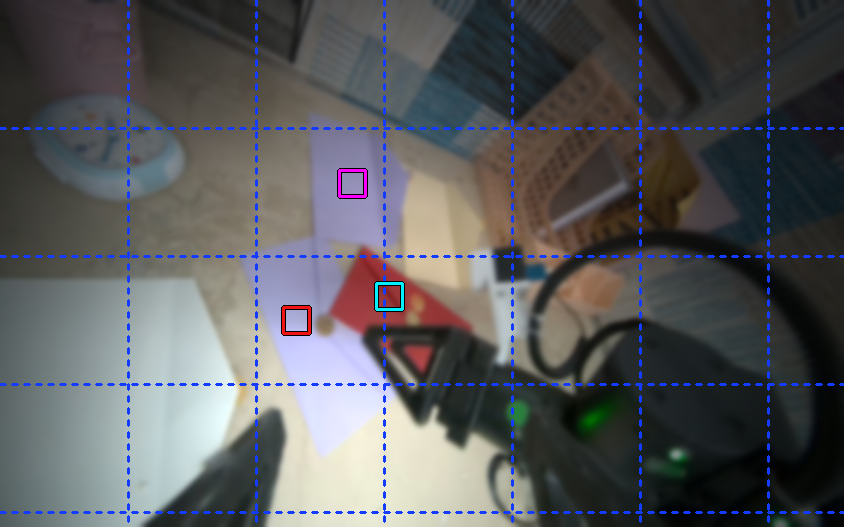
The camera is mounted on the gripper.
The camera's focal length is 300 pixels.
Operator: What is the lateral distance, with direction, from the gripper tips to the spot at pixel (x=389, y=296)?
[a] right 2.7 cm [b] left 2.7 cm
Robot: [b]
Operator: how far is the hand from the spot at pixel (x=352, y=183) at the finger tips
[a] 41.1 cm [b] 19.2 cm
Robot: [a]
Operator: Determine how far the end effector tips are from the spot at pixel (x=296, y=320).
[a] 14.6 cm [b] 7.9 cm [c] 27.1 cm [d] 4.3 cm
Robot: [c]
